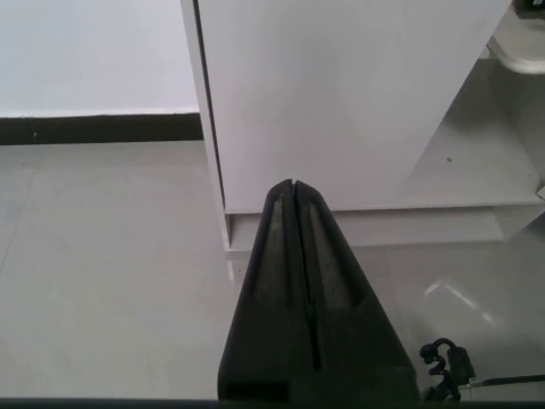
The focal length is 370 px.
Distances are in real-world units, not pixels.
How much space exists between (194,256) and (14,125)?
0.437m

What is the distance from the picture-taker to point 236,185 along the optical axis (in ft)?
1.543

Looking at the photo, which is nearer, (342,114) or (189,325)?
(342,114)

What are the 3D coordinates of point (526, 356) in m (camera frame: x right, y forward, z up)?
(0.389, 0.571, -0.233)

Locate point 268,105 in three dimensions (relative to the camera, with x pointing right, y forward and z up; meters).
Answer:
(-0.004, 0.365, 0.097)

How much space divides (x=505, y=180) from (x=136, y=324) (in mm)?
600

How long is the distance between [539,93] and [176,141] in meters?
0.620

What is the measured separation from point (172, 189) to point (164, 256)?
137mm

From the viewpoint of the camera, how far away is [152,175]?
2.346 feet

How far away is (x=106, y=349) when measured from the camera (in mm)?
547

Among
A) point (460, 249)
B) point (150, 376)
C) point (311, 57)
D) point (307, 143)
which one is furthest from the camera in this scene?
point (460, 249)

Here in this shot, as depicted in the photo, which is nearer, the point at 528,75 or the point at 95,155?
the point at 528,75

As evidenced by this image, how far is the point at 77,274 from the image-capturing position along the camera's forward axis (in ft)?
1.989

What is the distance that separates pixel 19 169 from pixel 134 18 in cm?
38.6

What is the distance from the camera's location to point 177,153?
74.1 centimetres

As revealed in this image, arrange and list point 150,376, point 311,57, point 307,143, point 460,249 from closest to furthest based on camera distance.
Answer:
point 311,57 < point 307,143 < point 150,376 < point 460,249

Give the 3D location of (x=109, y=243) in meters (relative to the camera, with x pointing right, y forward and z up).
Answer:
(-0.285, 0.638, -0.069)

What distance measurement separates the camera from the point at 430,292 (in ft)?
2.033

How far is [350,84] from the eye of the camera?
0.353 metres

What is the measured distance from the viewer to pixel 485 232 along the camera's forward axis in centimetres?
65.7

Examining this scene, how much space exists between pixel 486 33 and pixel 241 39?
207mm

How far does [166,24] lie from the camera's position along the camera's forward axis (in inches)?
22.18

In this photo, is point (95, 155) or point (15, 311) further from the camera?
point (95, 155)
